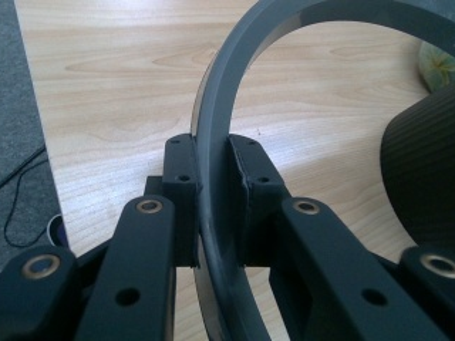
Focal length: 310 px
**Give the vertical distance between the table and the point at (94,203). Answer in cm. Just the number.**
0.0

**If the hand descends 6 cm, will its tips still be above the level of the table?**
yep

